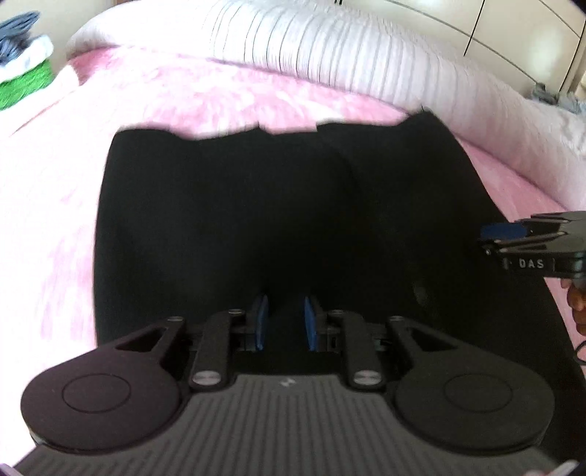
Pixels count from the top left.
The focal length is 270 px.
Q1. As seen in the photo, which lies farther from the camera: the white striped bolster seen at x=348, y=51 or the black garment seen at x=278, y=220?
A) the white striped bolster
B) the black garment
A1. A) the white striped bolster

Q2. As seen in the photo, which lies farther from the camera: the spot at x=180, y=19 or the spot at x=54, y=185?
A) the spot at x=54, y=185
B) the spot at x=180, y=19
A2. B) the spot at x=180, y=19

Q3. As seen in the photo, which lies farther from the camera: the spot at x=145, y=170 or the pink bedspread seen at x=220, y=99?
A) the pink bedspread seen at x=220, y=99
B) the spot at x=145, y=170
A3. A) the pink bedspread seen at x=220, y=99

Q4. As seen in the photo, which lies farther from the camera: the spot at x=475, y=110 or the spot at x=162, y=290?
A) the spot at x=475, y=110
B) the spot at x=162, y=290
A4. A) the spot at x=475, y=110

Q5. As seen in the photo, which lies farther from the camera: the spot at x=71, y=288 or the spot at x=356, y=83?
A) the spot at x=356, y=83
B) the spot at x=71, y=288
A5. A) the spot at x=356, y=83

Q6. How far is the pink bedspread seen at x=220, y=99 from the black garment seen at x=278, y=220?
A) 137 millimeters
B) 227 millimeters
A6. B) 227 millimeters

